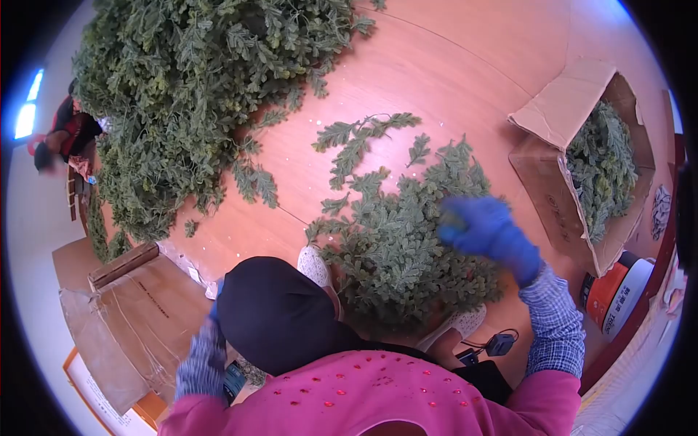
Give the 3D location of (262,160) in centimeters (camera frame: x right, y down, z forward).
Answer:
(-24.2, -15.8, 56.2)

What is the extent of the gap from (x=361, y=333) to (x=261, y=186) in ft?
1.628

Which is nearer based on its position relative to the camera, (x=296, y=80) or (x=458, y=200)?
(x=458, y=200)

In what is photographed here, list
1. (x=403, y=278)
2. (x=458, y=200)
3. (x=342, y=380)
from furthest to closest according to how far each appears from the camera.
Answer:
(x=403, y=278)
(x=458, y=200)
(x=342, y=380)

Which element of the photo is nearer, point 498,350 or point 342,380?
point 342,380

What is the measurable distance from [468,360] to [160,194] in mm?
1138

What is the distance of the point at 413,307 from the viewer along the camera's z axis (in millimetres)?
477

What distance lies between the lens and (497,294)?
1.623 feet

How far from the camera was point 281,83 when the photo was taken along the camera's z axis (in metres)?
0.456

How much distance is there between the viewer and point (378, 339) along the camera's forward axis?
0.581m

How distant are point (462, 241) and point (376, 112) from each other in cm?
34.8

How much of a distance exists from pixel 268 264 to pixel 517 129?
59.2cm

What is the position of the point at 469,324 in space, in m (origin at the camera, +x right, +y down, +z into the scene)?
(0.328, 0.293, 0.508)

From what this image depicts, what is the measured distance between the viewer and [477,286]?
0.461 meters

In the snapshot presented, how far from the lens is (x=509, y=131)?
411 mm

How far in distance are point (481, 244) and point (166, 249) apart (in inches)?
46.97

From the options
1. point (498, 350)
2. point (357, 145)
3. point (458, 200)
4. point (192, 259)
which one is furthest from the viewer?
point (192, 259)

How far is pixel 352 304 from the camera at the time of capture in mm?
549

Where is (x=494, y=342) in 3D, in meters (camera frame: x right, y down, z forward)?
(0.449, 0.389, 0.519)

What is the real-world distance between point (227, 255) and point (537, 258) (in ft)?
2.689

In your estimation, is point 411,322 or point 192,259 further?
point 192,259

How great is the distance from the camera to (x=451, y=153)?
441 mm

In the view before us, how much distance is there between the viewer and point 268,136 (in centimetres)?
54.3
